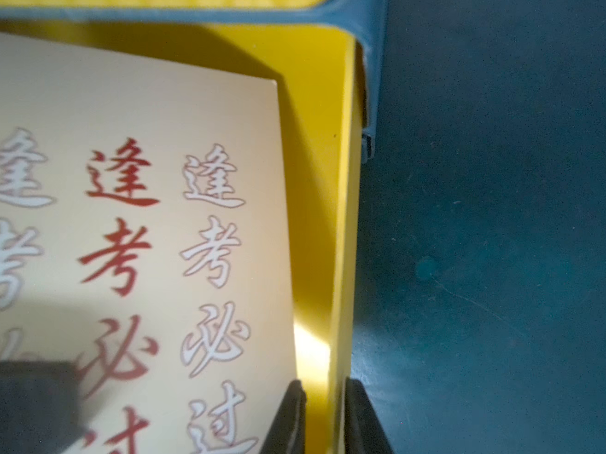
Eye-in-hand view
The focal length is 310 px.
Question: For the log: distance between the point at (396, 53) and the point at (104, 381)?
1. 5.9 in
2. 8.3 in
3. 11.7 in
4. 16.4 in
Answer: 2

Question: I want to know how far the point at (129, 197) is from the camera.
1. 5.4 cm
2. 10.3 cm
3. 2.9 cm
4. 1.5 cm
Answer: 2

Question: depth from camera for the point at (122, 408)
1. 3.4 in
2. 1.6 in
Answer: 1

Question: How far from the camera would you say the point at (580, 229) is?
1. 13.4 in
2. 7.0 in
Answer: 2

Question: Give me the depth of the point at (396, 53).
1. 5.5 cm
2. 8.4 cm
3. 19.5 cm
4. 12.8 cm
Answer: 3

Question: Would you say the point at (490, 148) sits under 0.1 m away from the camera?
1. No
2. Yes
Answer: 1

